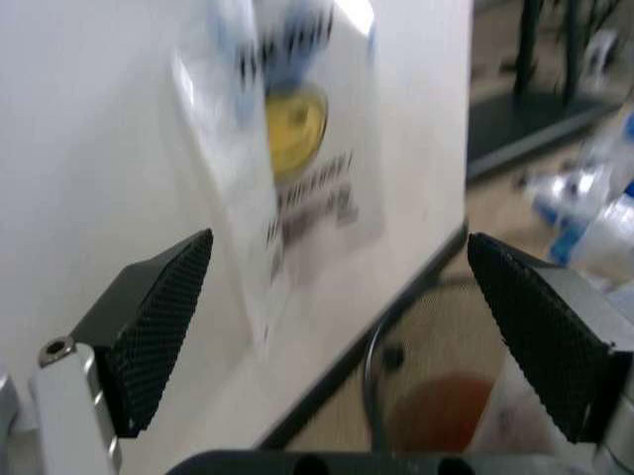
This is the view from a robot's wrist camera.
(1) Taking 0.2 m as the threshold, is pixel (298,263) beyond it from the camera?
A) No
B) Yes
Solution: B
